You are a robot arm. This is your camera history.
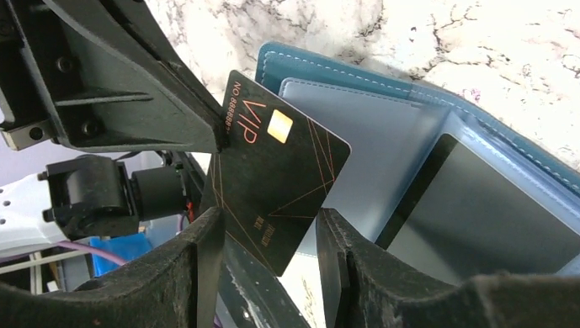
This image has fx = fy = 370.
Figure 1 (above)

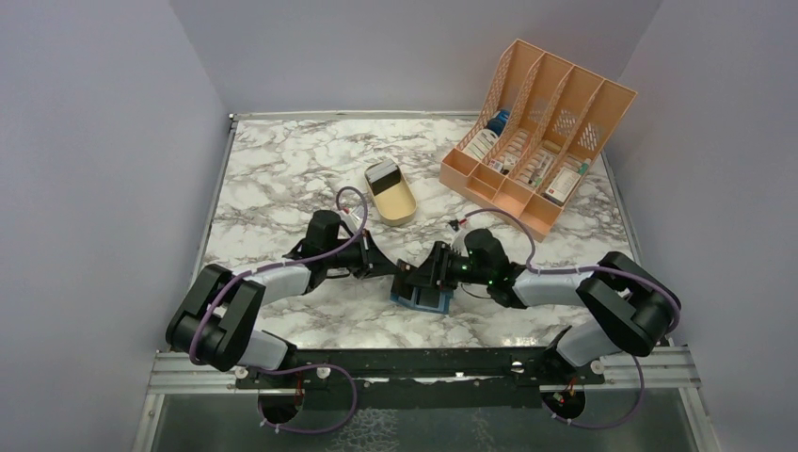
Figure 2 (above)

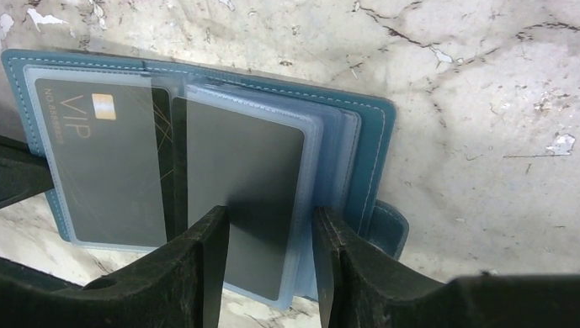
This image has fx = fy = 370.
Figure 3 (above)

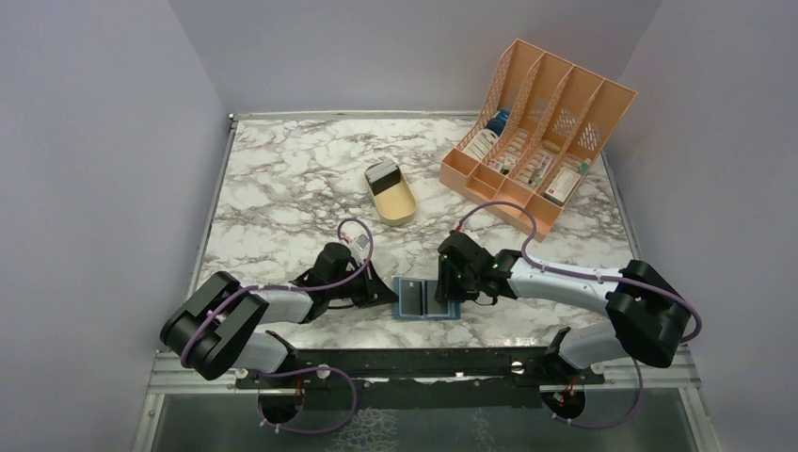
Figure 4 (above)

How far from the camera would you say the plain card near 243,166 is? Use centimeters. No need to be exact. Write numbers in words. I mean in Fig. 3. Fourteen centimetres
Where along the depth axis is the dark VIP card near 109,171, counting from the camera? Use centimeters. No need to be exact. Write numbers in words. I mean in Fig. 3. Sixteen centimetres
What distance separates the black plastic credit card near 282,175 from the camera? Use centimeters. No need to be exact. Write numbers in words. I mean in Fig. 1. Fourteen centimetres
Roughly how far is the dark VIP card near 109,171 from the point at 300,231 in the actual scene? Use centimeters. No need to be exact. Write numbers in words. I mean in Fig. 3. Nine centimetres
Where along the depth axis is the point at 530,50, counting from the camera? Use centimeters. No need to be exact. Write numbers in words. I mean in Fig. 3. Eleven centimetres
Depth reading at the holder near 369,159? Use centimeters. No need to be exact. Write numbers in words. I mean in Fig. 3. Fourteen centimetres
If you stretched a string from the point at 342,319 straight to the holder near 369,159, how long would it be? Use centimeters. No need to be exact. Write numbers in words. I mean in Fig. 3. Seven centimetres
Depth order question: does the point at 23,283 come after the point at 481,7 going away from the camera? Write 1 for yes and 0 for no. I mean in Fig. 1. 1
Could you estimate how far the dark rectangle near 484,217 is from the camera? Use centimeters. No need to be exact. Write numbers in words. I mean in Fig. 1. Twelve centimetres
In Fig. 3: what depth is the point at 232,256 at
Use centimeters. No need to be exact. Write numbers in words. Sixteen centimetres
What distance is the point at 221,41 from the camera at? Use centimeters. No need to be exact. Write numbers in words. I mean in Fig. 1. Thirty-two centimetres
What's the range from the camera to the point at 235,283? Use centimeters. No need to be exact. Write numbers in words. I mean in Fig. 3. Seventeen centimetres
